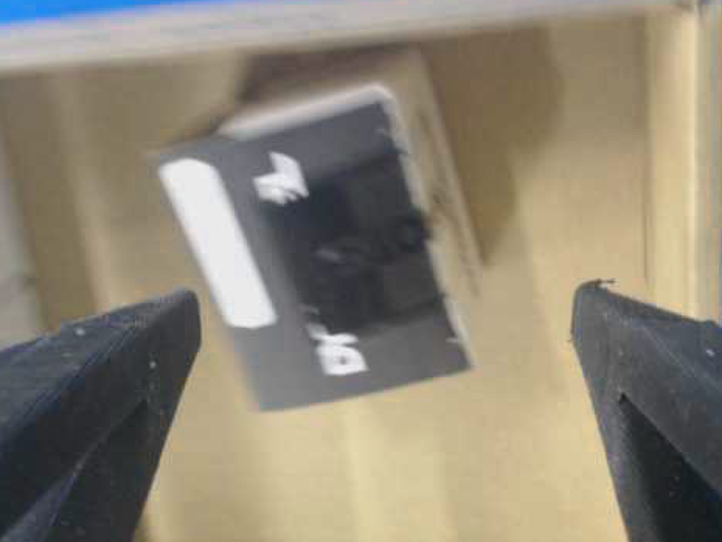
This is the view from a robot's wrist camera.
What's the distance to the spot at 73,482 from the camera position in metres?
~0.125 m.
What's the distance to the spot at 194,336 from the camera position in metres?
~0.156 m.
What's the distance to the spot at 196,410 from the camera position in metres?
~0.292 m.
